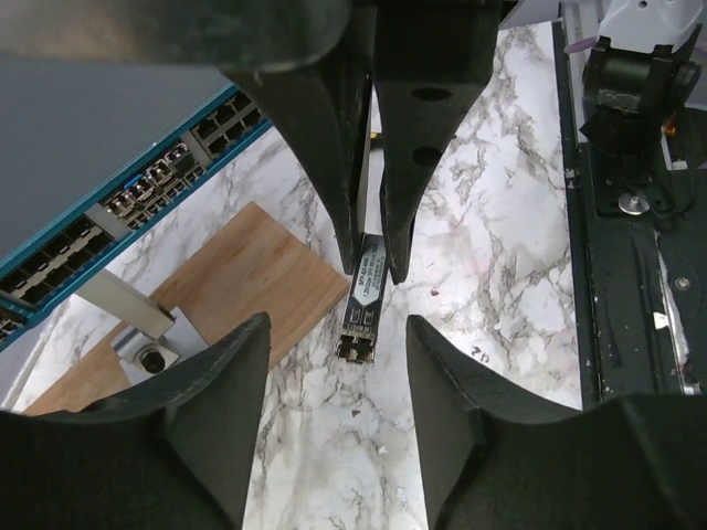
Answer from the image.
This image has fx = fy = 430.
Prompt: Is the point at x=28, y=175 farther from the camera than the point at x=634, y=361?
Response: no

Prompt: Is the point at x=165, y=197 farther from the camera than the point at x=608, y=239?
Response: no

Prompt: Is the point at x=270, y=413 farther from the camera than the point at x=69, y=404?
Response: no

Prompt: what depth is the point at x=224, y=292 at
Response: 554 millimeters from the camera.

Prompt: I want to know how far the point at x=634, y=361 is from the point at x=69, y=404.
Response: Roughly 640 millimeters.

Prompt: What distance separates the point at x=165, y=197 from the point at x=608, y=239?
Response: Around 421 millimeters, point to point.

